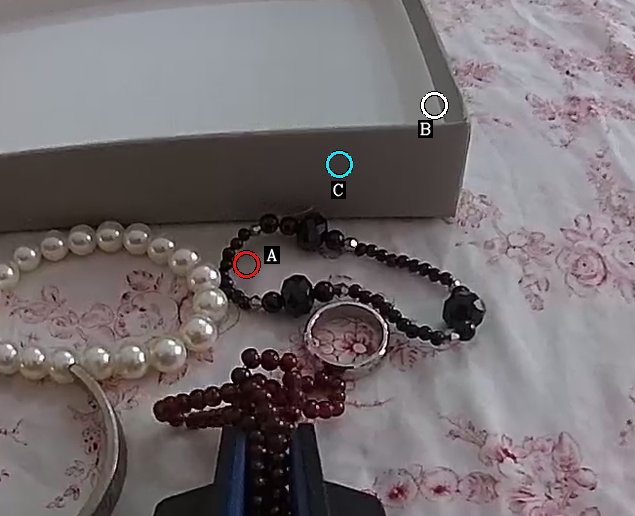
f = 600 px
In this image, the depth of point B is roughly 7.8 inches.
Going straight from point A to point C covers 1.5 inches.
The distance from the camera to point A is 6.8 inches.
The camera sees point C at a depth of 6.6 inches.
